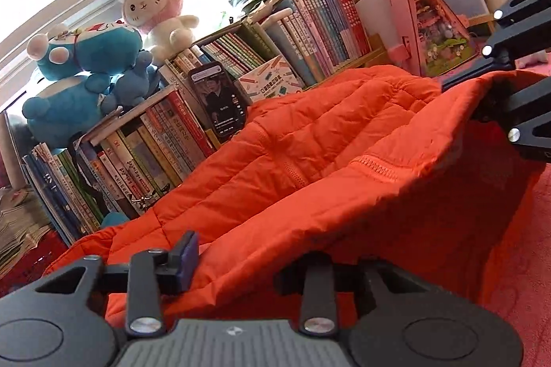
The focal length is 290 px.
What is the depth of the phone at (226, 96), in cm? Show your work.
Actual size ~ 8.1 cm
Edge pixels: (204, 107), (239, 90)
Size in the image = sqrt((239 - 204)**2 + (107 - 90)**2) = 39 px
Distance from the camera = focal length * actual size / size in the image = 290 * 8.1 / 39 = 60.2 cm
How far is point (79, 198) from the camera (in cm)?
51.6
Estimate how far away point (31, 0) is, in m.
0.578
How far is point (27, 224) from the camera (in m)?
0.459
